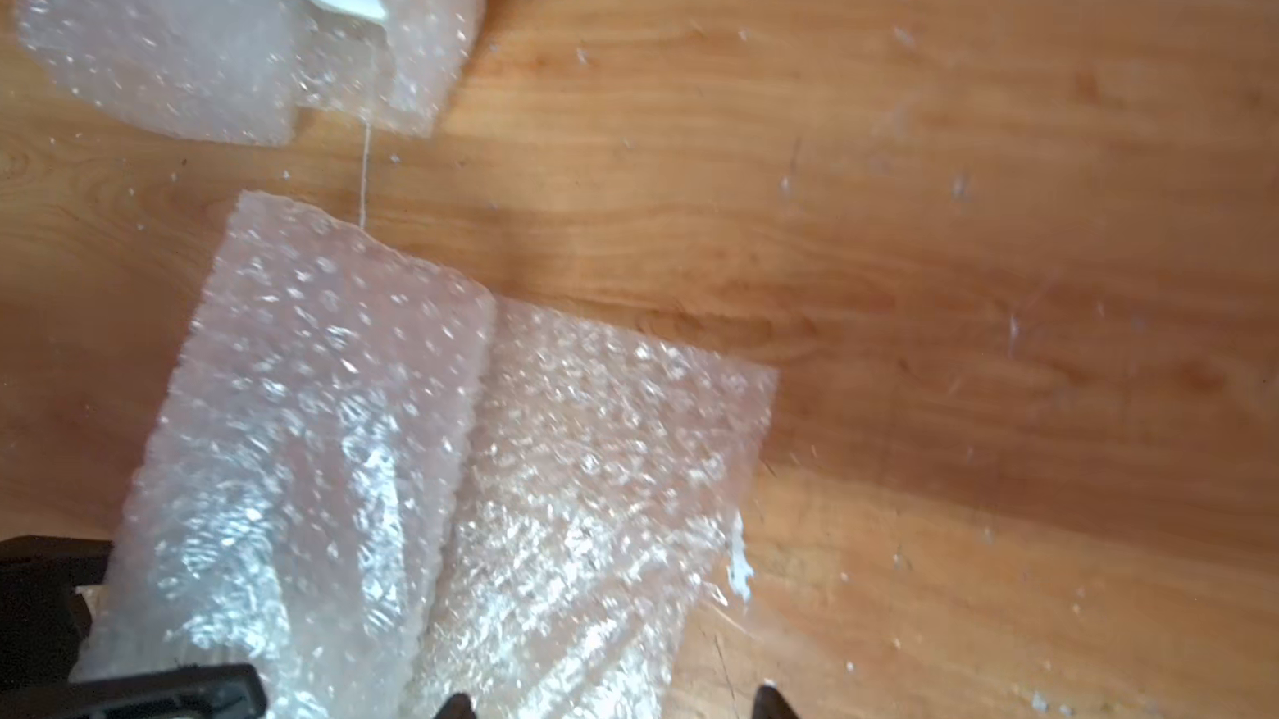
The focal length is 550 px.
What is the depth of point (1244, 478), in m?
0.147
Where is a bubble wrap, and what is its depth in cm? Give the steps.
Location: (160, 27)
Endpoints: (19, 36), (475, 36)
Span in the image = 475 - 19 = 456 px
Actual span ≈ 15.5 cm
Depth = focal length * actual span / span in the image = 550 * 15.5 / 456 = 18.7 cm
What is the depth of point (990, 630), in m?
0.161
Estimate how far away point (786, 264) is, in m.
0.181
